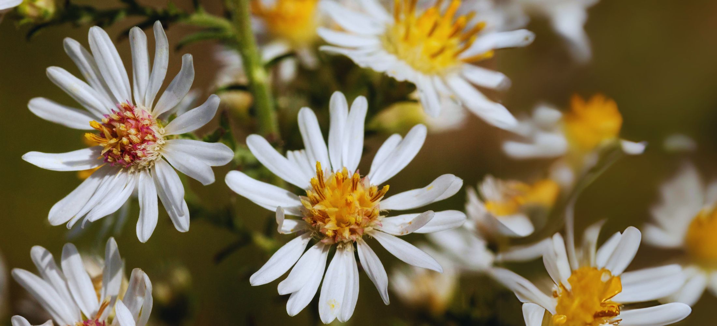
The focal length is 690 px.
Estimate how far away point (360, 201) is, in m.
0.051
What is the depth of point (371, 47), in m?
0.060
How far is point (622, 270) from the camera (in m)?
0.050
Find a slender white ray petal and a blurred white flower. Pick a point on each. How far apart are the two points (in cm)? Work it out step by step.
Slender white ray petal: pixel (158, 64), depth ~ 4.9 cm
Blurred white flower: pixel (127, 133), depth ~ 5.0 cm
Offset in the image plane ~ 0.5 cm
Depth offset = 5.0 - 4.9 = 0.1 cm
Total distance = sqrt(offset in the image plane**2 + depth offset**2) = sqrt(0.5**2 + 0.1**2) = 0.5 cm
